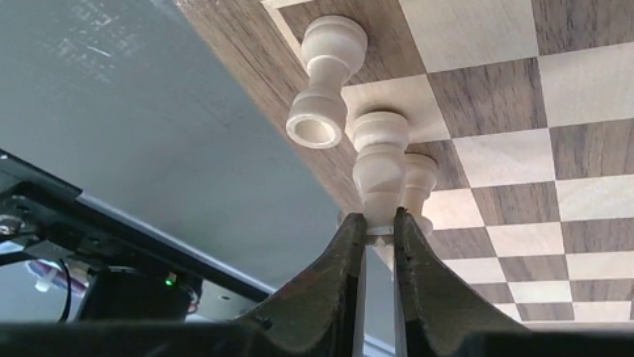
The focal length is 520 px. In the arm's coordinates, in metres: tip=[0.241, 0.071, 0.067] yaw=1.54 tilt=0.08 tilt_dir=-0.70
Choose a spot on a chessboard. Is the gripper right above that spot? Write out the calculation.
Chessboard: pixel (600, 76)
Where the gripper would land: (388, 136)
Gap right in the picture ≈ 0.056 m
Gap up in the picture ≈ 0.035 m
Picture right, in the arm's axes = (cos(yaw), sin(yaw)) = (cos(1.54), sin(1.54)) = (0.031, 1.000)
Picture up, in the arm's axes = (-sin(yaw), cos(yaw)) = (-1.000, 0.031)
Move = gap right * picture right + gap up * picture up = 0.056 * (0.031, 1.000) + 0.035 * (-1.000, 0.031) = (-0.033, 0.057) m
Goal = tip + move = (0.241, 0.071) + (-0.033, 0.057) = (0.208, 0.128) m
Length of the move = sqrt((-0.033)^2 + 0.057^2) = 0.066 m
Lined up (within 0.02 m)? 0.066 >= 0.02, so no
